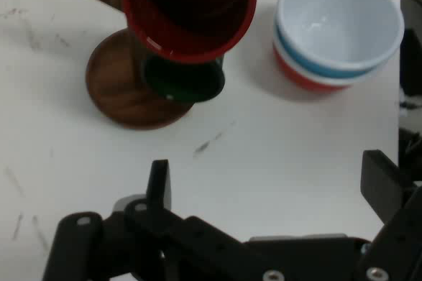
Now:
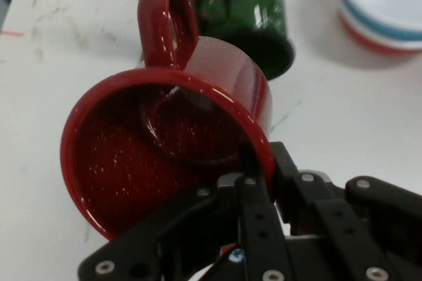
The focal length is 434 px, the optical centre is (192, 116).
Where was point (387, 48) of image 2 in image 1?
[312, 83]
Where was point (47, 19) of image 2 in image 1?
[2, 18]
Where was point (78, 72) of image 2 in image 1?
[28, 73]
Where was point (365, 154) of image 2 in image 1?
[287, 173]
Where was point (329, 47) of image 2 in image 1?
[264, 78]
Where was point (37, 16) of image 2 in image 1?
out of view
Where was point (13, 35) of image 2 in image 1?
out of view
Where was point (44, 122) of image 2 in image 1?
out of view
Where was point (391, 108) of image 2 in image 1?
[311, 136]
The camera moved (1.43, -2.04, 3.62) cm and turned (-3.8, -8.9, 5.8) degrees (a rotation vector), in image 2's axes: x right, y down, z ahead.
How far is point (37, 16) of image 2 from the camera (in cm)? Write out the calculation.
In image 1: out of view, so can't triangulate
Depth ≈ 55.3 cm
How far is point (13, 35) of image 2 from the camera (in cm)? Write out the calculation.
In image 1: out of view, so can't triangulate
Depth ≈ 54.7 cm
